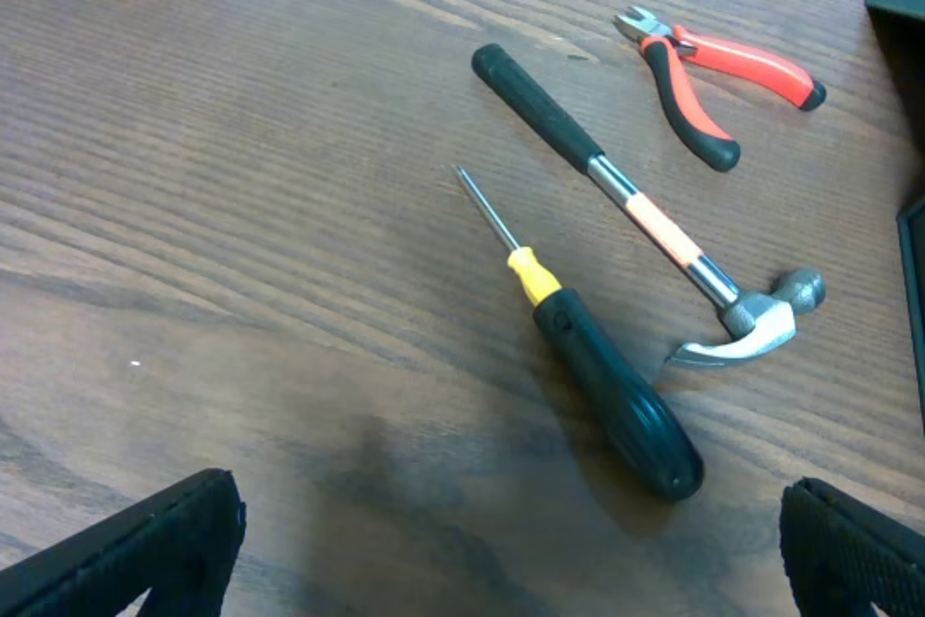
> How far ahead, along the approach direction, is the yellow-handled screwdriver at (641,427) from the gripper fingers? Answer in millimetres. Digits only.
66
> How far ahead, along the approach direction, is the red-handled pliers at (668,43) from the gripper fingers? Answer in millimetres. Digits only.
228
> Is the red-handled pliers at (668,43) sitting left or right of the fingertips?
right
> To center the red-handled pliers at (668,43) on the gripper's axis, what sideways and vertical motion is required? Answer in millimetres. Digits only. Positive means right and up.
[75, 70]
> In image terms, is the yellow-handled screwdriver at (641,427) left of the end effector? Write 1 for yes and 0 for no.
0
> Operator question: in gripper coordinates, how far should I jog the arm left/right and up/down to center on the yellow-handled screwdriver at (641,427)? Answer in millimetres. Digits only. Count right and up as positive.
[39, -35]
